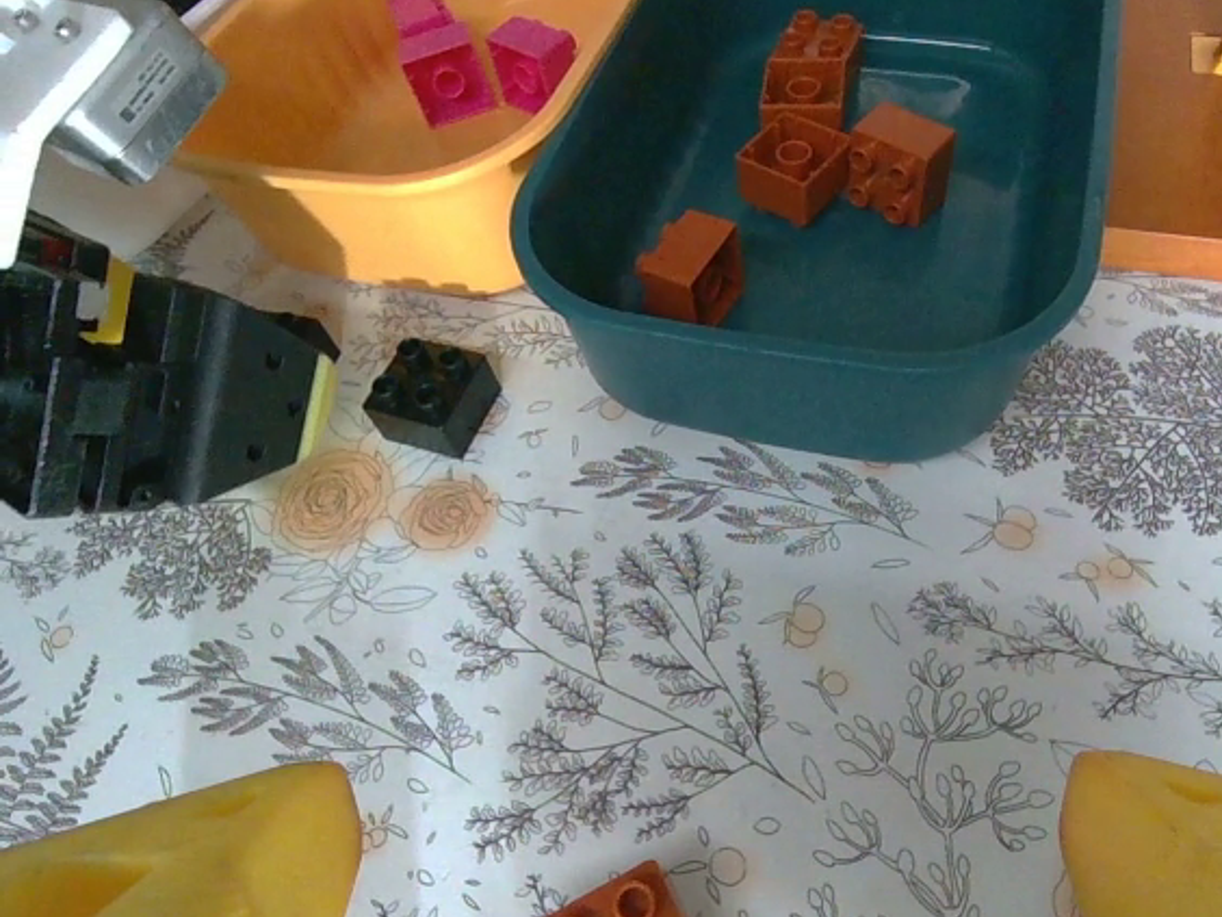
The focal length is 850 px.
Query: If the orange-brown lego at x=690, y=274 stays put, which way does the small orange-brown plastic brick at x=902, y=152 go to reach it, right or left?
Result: left
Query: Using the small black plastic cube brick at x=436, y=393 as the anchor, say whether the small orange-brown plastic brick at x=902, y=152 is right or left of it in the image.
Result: right
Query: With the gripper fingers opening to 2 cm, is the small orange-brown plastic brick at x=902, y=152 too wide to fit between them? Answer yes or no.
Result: yes
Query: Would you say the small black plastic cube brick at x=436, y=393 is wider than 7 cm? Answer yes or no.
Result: no
